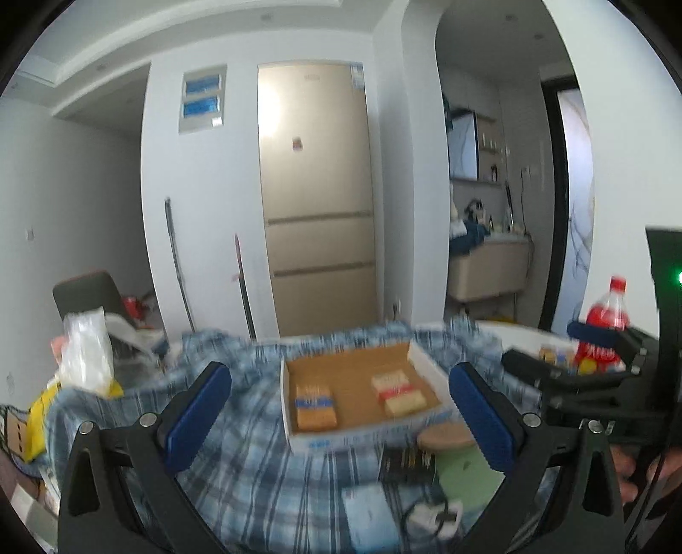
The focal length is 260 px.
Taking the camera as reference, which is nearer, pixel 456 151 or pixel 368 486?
pixel 368 486

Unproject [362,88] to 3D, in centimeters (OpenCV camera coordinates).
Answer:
(10.7, -97.5, 101.2)

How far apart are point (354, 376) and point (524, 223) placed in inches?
83.67

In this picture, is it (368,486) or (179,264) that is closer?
(368,486)

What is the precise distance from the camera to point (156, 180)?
1.337 metres

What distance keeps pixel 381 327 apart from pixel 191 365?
0.429m

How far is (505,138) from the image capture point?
171.2cm

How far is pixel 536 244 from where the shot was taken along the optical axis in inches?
66.22

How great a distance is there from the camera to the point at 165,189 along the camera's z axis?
1.375 meters

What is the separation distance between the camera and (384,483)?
0.779 ft

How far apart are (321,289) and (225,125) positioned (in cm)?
124.8

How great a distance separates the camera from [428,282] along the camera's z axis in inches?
58.69

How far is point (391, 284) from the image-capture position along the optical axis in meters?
1.797

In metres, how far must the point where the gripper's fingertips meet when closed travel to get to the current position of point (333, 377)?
0.335

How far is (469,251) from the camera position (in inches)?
56.72

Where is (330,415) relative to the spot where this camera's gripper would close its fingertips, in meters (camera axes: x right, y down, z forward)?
(-0.015, 0.140, 0.199)

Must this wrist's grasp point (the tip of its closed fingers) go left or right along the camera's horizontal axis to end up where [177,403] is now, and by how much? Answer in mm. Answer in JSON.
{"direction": "left", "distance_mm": 55}

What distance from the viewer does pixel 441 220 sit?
1.383 metres

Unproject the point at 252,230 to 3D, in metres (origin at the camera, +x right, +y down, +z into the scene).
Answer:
(-0.570, -0.367, 1.601)

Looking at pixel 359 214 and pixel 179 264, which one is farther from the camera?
pixel 179 264

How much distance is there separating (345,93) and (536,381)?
133.5 centimetres

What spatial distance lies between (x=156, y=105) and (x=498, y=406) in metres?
2.173

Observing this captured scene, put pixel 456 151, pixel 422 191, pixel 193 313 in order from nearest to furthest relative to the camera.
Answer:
pixel 422 191
pixel 193 313
pixel 456 151

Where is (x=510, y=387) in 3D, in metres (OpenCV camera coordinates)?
(0.265, 0.157, 0.327)

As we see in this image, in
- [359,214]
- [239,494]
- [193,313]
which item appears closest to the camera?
[239,494]

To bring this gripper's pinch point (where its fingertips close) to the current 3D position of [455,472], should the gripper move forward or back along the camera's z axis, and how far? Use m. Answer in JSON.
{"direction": "forward", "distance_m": 0.094}

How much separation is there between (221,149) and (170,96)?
649 millimetres
